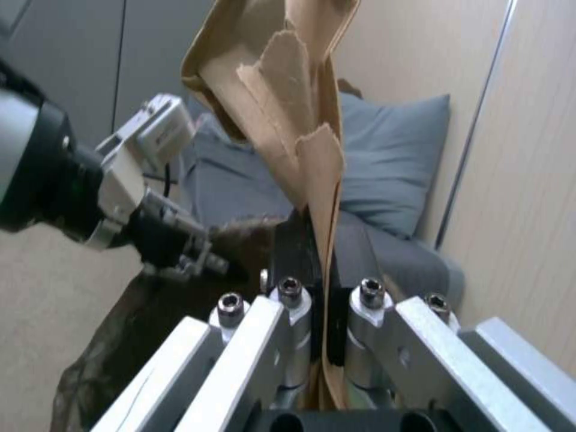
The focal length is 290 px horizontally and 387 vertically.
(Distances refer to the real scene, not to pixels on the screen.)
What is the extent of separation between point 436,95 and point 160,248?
111.3cm

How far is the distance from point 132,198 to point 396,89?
1.252 metres

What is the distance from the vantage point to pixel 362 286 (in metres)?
0.097

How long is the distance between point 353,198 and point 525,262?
503mm

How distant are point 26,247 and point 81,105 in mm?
969

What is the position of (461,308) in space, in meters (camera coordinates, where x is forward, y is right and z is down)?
(0.940, 0.555, 0.225)

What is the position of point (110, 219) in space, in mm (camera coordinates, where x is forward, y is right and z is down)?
(231, -142, 2)

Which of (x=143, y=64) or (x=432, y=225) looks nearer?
(x=432, y=225)

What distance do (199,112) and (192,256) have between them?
4.811ft

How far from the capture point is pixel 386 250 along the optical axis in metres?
0.827

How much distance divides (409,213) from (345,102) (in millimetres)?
464

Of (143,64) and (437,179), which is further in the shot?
(143,64)

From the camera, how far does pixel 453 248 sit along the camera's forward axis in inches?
38.63

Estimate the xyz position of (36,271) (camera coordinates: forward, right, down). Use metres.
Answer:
(0.722, -0.632, 0.103)

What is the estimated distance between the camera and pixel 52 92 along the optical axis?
4.767ft

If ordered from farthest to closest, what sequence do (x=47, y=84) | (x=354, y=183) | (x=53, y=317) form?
(x=47, y=84), (x=354, y=183), (x=53, y=317)

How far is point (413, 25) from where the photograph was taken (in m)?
1.196

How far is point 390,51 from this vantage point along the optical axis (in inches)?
51.38

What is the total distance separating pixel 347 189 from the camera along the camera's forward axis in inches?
41.36

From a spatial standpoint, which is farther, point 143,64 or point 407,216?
point 143,64

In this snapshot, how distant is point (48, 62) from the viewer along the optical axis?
1419 millimetres

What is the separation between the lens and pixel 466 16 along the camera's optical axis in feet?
3.240

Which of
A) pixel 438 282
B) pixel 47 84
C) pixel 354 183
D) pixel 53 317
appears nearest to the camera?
pixel 53 317
